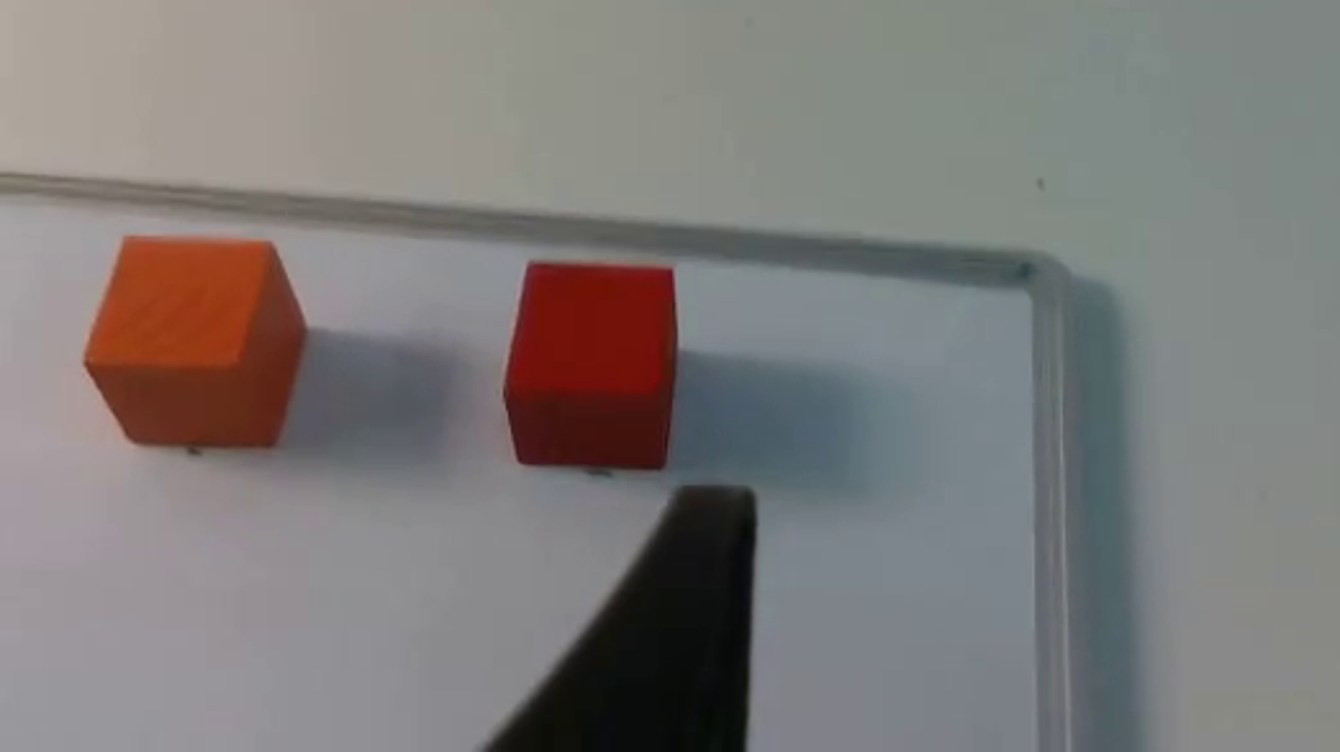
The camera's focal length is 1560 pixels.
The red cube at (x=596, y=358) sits 0.497 meters from the camera.
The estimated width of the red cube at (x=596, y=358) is 0.053 meters.
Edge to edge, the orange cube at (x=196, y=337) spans 0.070 meters.
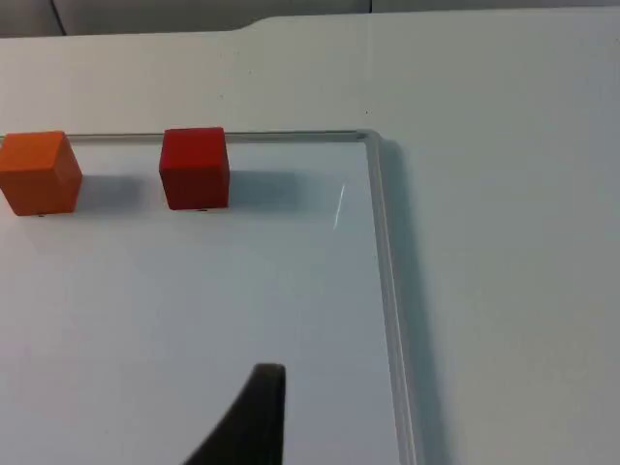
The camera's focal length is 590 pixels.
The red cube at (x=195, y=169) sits 0.475 meters from the camera.
